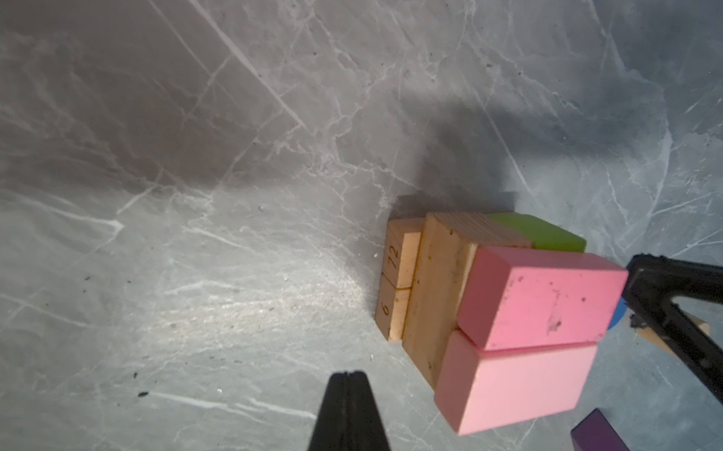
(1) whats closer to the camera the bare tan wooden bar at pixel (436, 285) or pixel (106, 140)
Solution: pixel (106, 140)
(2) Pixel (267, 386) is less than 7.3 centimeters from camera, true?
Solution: no
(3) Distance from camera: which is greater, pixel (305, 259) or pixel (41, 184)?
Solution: pixel (305, 259)
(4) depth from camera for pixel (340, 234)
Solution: 15.2 centimeters
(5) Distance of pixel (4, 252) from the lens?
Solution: 10.6 centimeters
